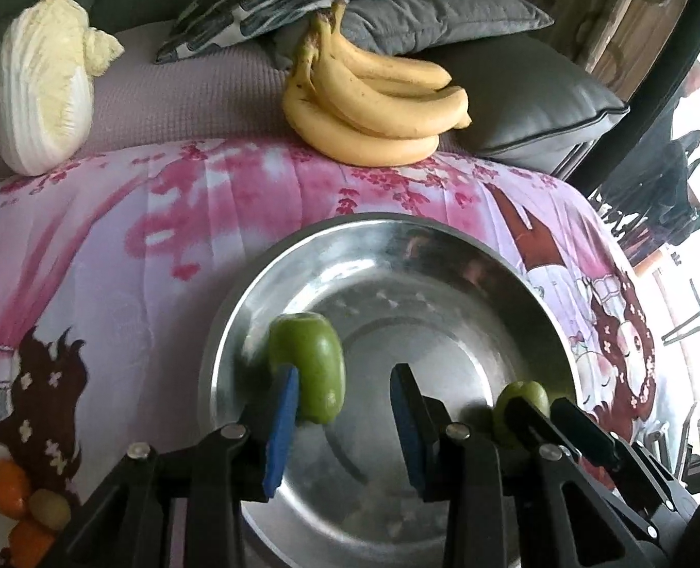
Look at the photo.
**Question:** How far are the point at (406, 348) and the point at (488, 217) from each other, in cm?
**Answer:** 17.4 centimeters

**Question:** How far are the point at (315, 375) and the point at (208, 381) from each other, in cm?
**Answer:** 4.9 centimeters

**Question:** How far are the point at (555, 311) and the point at (231, 229) from each other, in cm?
**Answer:** 28.6 centimeters

**Question:** Please tell me the depth of the point at (488, 217) as seen from the camera. In cm, please.
**Answer:** 28.9 centimeters

**Question:** Relative to the camera, is the point at (315, 375) farther off than the point at (406, 348)? Yes or no?
**Answer:** No

**Question:** How do the point at (512, 341) and the point at (208, 381) compare, which is closer to the camera?
**Answer:** The point at (208, 381)

**Question:** In this picture, how far from the camera is the point at (231, 229), in cm?
**Answer:** 20.1 centimeters

